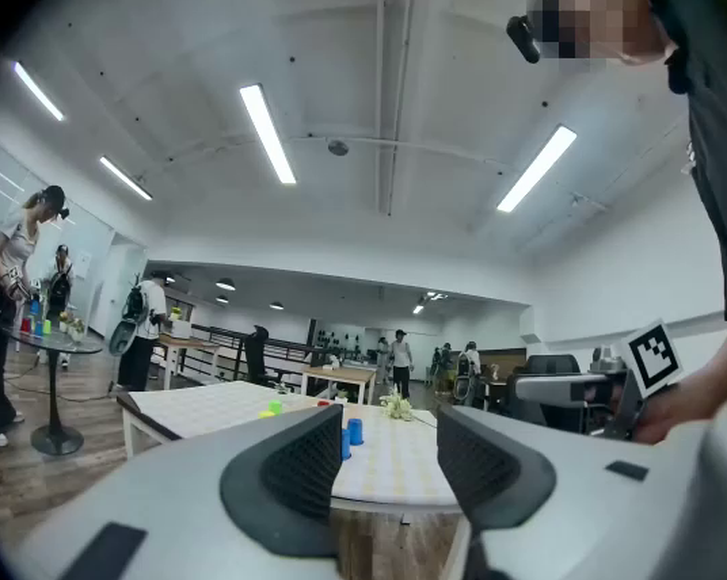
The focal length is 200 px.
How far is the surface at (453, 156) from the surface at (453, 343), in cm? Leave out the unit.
427.7

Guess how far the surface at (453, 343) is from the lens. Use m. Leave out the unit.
4.865

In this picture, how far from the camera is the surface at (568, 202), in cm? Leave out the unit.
195.5

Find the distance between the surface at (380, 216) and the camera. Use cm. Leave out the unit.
356.7

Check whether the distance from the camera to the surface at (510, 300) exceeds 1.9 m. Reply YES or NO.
YES

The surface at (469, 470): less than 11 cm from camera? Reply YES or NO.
YES

